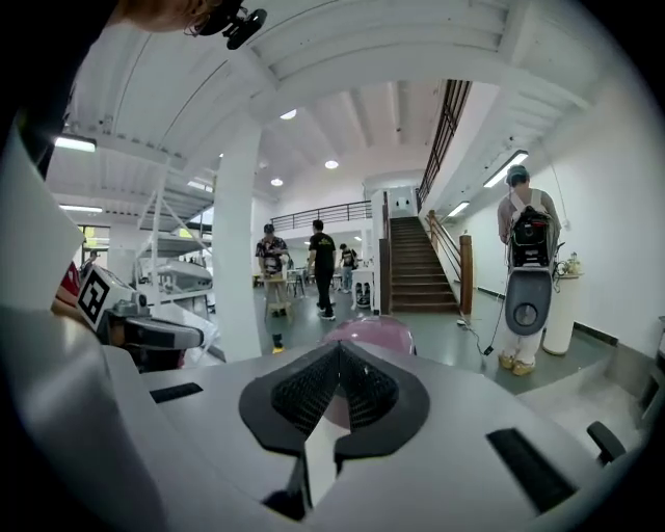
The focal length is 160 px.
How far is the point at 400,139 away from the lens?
5.33 meters

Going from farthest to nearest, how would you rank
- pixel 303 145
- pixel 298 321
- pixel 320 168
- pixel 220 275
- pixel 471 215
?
pixel 320 168
pixel 303 145
pixel 471 215
pixel 298 321
pixel 220 275

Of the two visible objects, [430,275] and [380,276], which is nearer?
[380,276]

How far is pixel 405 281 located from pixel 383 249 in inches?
40.61

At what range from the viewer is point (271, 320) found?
257.2cm

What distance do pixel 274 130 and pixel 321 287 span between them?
5936mm

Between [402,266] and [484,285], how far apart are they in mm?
2312

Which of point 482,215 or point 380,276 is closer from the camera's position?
point 380,276

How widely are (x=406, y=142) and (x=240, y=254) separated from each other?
7.69 meters

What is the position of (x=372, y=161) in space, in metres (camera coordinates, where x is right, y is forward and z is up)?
(1.422, 6.315, 4.681)

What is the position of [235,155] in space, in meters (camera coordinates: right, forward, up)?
(-0.894, 1.016, 0.923)

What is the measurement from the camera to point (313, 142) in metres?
5.43

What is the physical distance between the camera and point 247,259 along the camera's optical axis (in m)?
1.18

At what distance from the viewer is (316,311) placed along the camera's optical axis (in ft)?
10.01

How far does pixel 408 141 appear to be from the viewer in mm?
5417

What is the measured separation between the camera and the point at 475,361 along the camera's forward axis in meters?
1.06

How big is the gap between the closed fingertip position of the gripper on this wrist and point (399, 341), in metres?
0.34

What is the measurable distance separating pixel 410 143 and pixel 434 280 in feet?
20.57

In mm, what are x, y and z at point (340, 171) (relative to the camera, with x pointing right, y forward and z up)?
(-42, 6802, 4389)

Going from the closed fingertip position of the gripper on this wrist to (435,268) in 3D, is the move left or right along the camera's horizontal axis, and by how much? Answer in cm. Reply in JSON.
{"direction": "right", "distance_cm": 210.6}

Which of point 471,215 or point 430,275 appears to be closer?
point 430,275

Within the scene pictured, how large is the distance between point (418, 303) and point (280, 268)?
2.45 m

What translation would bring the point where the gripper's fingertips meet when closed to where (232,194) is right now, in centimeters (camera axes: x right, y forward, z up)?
(-86.1, 93.6, 60.8)

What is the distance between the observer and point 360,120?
4459 mm

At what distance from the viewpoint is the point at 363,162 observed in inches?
253.47

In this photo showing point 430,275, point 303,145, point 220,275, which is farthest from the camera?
point 303,145

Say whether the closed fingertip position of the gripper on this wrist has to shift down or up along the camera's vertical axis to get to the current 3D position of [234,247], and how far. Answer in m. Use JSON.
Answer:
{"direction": "up", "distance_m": 0.183}
